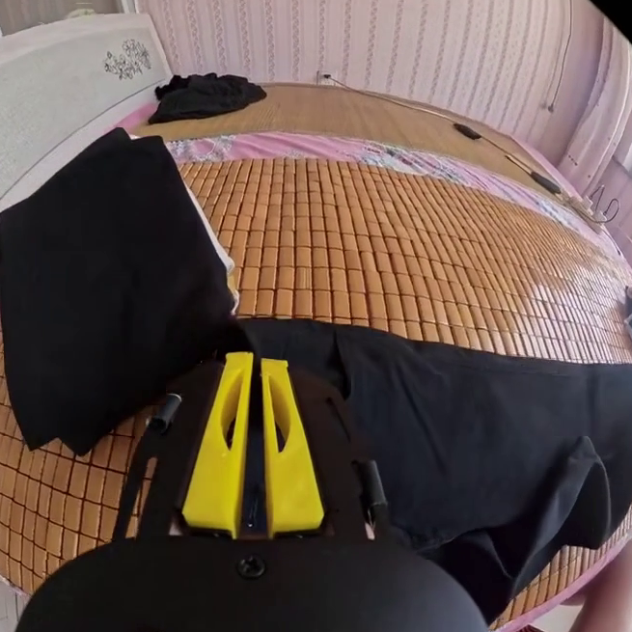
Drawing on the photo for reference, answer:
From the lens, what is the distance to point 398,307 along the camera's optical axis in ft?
1.260

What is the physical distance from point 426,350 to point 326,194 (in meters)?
0.356

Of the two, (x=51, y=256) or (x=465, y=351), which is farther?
(x=465, y=351)

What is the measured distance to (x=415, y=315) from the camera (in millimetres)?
382

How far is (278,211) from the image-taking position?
476mm

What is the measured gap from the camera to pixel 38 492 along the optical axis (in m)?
0.159

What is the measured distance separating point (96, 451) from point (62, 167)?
0.372 m

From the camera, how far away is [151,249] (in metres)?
0.223

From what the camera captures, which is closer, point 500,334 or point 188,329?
point 188,329

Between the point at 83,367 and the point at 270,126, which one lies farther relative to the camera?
the point at 270,126

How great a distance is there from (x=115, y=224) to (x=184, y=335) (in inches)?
5.74

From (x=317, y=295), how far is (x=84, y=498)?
15.37 inches

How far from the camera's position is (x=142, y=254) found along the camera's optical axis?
21.9 cm

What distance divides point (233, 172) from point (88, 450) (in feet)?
1.963

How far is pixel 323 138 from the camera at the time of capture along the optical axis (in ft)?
2.405

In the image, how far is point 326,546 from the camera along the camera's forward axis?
0.045 meters

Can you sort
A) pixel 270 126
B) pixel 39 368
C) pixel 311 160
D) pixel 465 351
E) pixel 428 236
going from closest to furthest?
1. pixel 39 368
2. pixel 465 351
3. pixel 428 236
4. pixel 311 160
5. pixel 270 126

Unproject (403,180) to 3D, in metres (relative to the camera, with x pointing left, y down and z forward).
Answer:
(-0.226, -0.335, 0.628)

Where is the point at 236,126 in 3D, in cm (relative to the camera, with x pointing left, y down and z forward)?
(22.8, -63.8, 76.3)

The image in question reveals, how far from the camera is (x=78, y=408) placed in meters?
0.175

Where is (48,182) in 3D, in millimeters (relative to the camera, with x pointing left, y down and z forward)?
(321, -189, 211)

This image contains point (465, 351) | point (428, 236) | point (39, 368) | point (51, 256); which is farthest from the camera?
point (428, 236)

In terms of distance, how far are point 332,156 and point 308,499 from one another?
2.457ft
